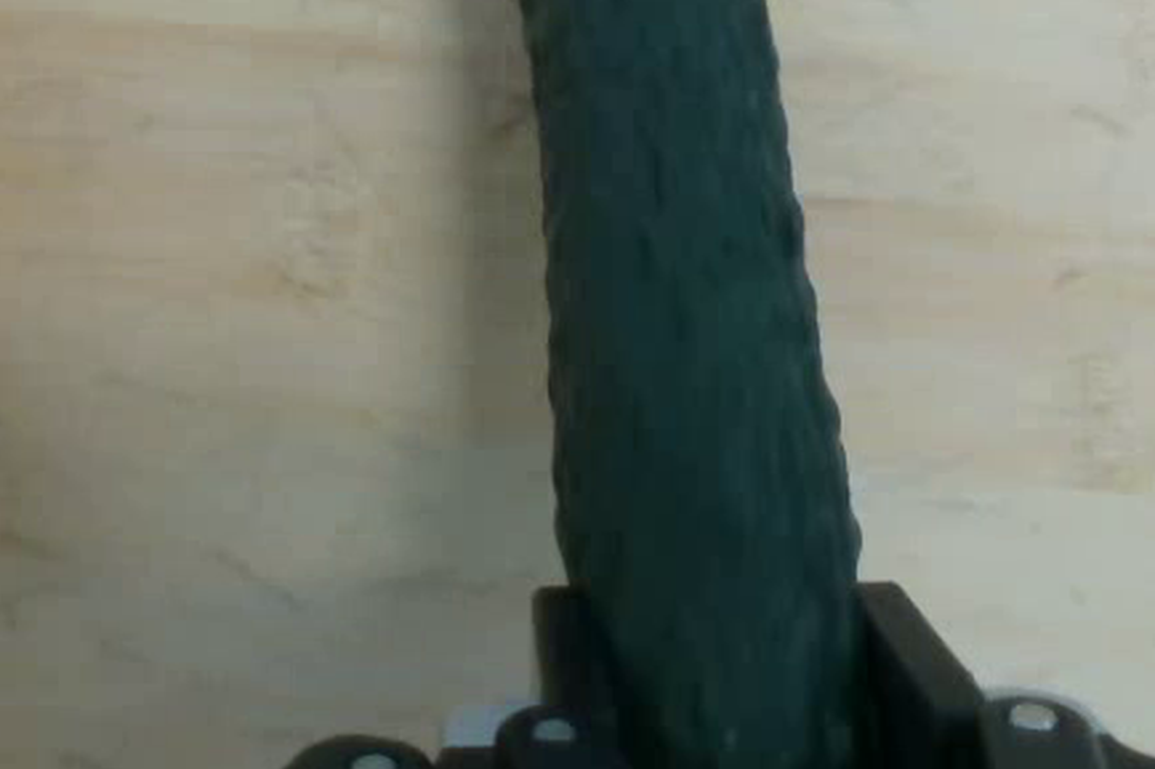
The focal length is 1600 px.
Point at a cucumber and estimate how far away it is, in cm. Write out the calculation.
Location: (709, 533)
Edges: (555, 408), (821, 368)
Size in the image = √((821 - 555)² + (408 - 368)²) = 269 px
Real size ≈ 3.0 cm
Distance = focal length × real size / size in the image = 1600 × 3.0 / 269 = 17.8 cm
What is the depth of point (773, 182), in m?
0.191
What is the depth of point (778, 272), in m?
0.185
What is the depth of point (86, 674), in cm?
23.3
